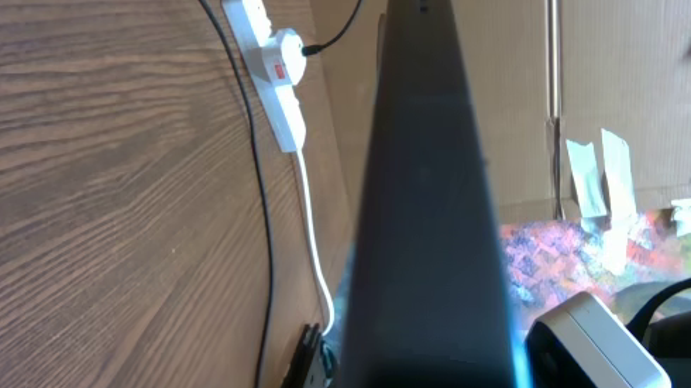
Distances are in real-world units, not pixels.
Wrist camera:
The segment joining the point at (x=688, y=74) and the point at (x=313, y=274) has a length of 781 mm.
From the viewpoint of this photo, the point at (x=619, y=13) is 786 mm away.
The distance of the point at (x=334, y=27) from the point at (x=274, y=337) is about 592 mm.
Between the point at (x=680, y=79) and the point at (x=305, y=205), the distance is 739 mm.
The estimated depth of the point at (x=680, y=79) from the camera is 808 mm.
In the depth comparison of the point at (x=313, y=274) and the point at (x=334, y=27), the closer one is the point at (x=313, y=274).
